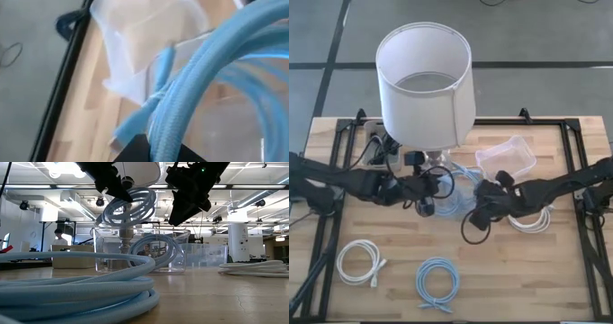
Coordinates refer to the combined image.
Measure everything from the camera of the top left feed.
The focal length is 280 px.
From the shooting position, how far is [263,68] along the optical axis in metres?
0.32

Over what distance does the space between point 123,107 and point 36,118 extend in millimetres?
1821

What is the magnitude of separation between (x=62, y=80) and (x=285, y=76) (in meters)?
0.36

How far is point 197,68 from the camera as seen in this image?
0.09 meters

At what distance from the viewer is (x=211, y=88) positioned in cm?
34.9

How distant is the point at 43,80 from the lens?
2251 mm

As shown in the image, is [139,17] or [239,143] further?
[139,17]

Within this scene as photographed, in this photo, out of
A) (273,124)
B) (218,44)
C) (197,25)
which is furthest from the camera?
(197,25)

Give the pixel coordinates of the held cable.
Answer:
(263, 20)

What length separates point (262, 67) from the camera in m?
0.32

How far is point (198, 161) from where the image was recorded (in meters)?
0.08

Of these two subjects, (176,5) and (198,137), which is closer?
(198,137)

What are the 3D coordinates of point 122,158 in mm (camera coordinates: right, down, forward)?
(-7, 23, 82)

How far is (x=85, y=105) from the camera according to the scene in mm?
453

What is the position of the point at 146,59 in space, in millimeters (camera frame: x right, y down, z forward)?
(3, -33, 432)

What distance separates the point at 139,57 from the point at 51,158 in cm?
21.4

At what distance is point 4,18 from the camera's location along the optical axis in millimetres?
3378

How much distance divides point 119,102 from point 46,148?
147 millimetres
